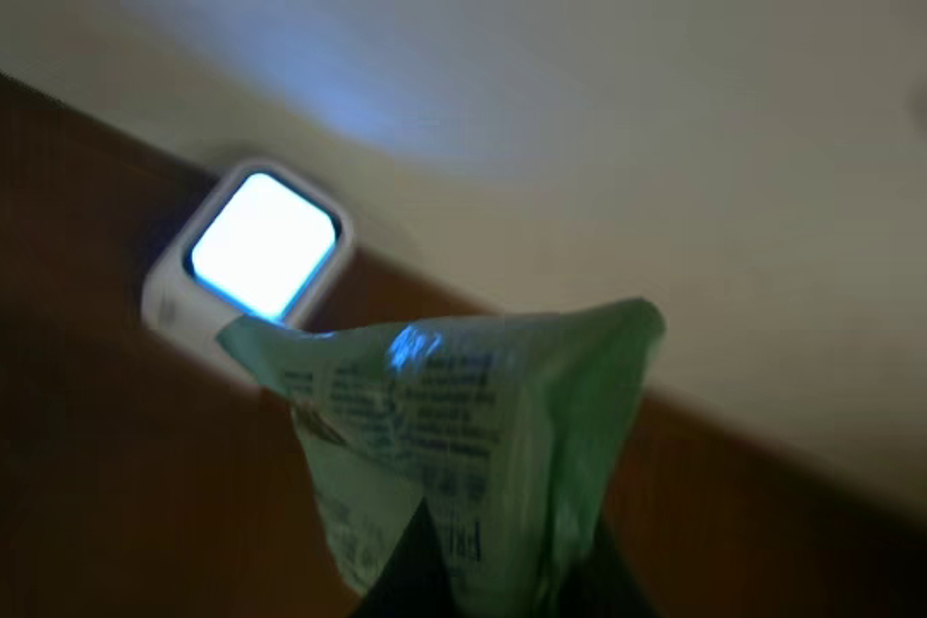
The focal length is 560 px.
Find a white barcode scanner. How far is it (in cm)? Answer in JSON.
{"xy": [254, 258], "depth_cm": 35.6}
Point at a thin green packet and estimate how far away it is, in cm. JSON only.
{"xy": [464, 412], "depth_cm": 7.4}
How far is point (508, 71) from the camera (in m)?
0.304
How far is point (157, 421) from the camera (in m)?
0.361
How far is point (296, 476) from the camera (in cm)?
38.4
